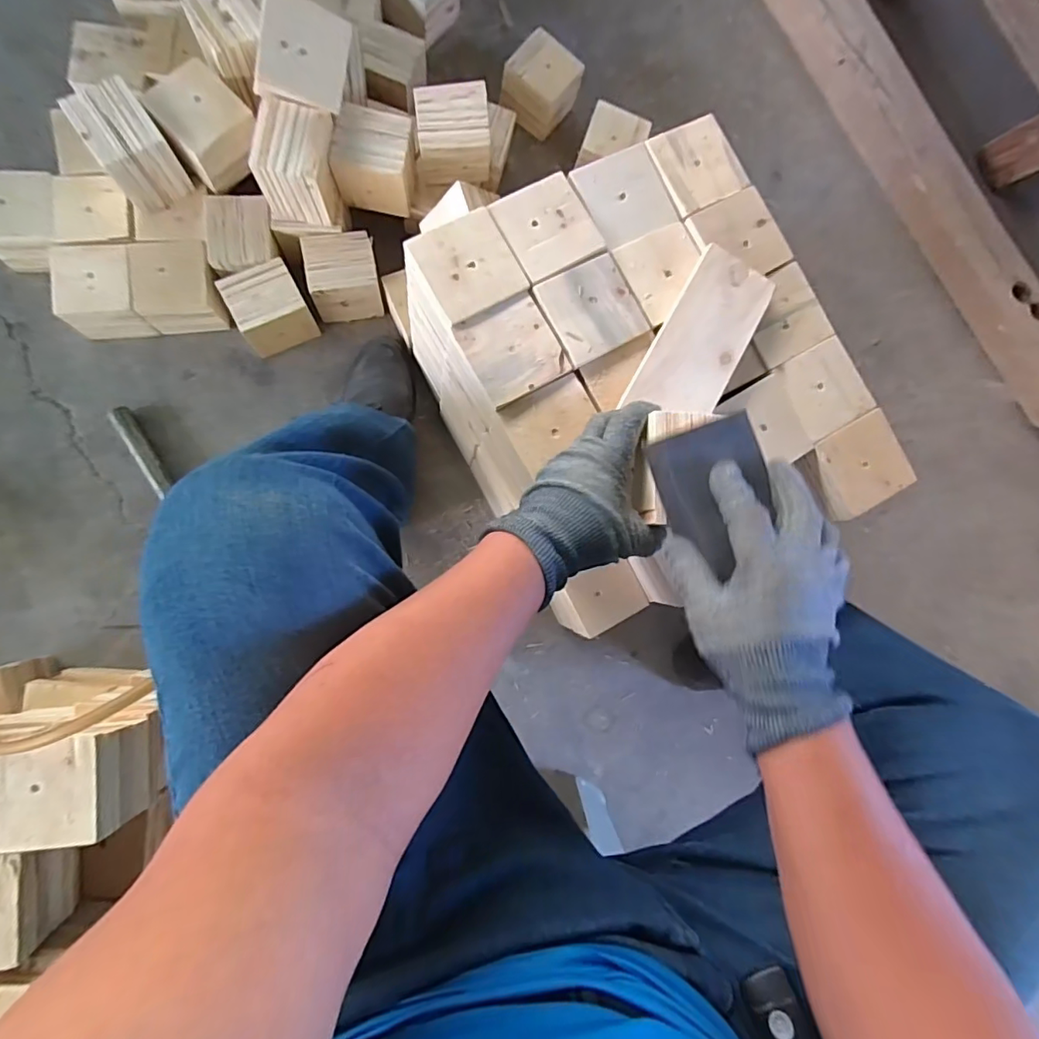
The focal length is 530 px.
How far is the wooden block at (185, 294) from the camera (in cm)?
74.1
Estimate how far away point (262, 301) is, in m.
0.70
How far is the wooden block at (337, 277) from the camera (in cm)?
76.2
